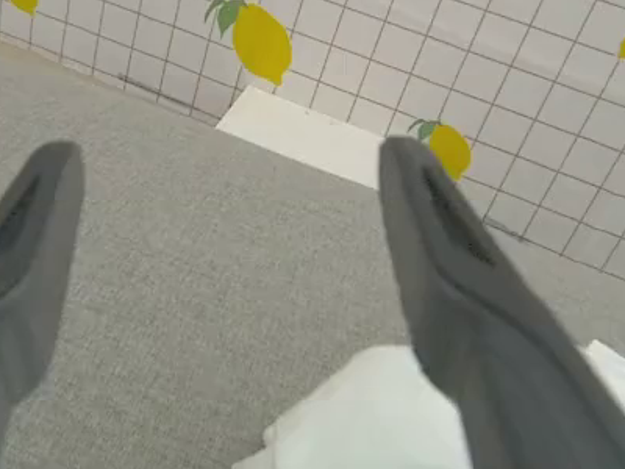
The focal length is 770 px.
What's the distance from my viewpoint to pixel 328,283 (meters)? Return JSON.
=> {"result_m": 0.359}
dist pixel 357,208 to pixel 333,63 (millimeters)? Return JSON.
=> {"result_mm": 535}
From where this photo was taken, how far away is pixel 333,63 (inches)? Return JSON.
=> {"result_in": 36.2}
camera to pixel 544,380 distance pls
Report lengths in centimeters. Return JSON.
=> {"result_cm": 8.3}
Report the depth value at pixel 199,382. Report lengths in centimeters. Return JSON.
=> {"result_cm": 29.1}
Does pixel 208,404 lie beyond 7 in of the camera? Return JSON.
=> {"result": true}
